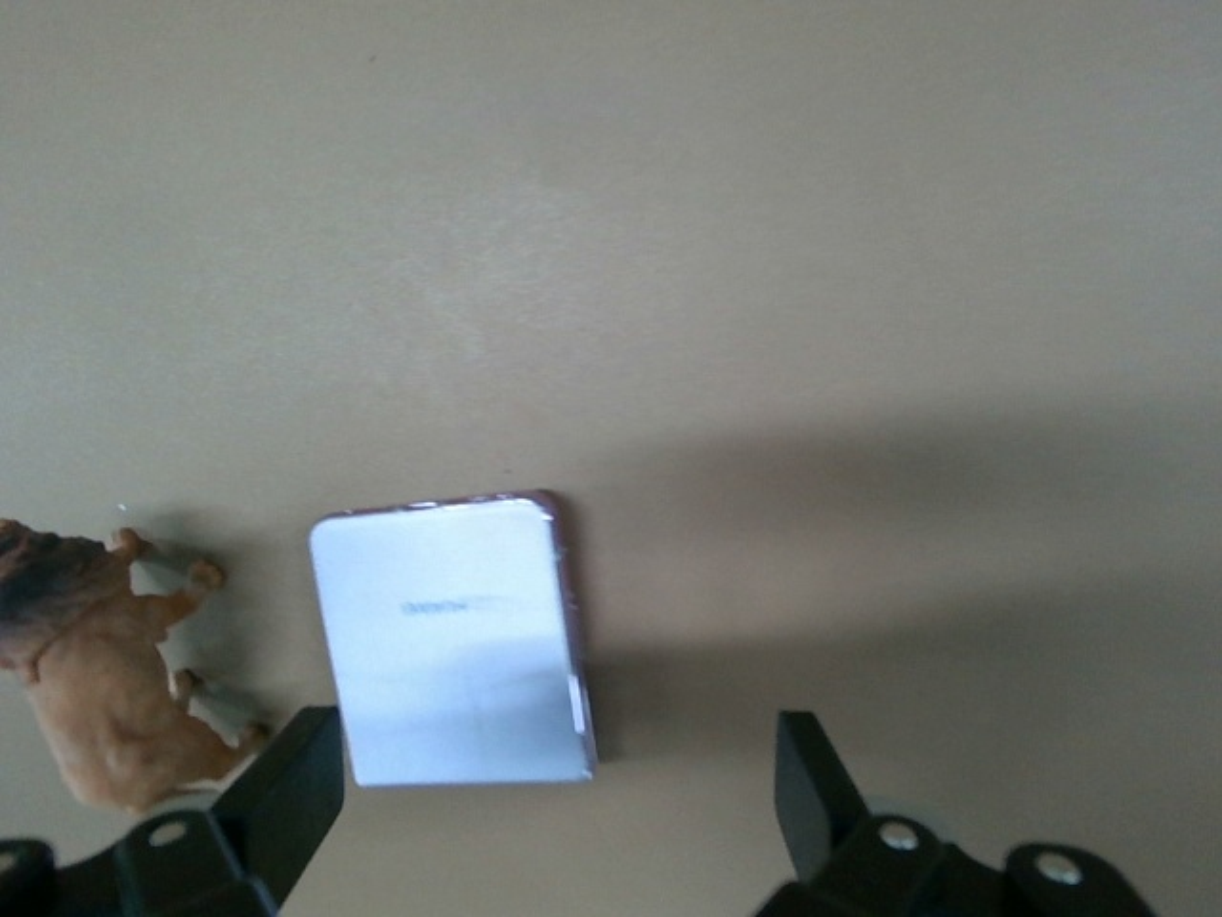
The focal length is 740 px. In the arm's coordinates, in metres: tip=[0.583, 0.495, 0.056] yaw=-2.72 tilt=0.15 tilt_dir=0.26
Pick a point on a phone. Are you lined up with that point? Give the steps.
Phone: pixel (443, 597)
Spot straight below the gripper: (607, 641)
Offset right in the picture ≈ -0.045 m
Offset up in the picture ≈ 0.017 m
Picture right, in the arm's axes = (cos(yaw), sin(yaw)) = (cos(-2.72), sin(-2.72)) = (-0.912, -0.409)
Picture up, in the arm's axes = (-sin(yaw), cos(yaw)) = (0.409, -0.912)
Move = offset right × picture right + offset up × picture up = -0.045 × (-0.912, -0.409) + 0.017 × (0.409, -0.912) = (0.048, 0.003) m
Goal = tip + move = (0.583, 0.495) + (0.048, 0.003) = (0.631, 0.498) m
Length of the move = √(0.048² + 0.003²) = 0.048 m
Lined up (within 0.02 m)? 0.048 ≥ 0.02, so no
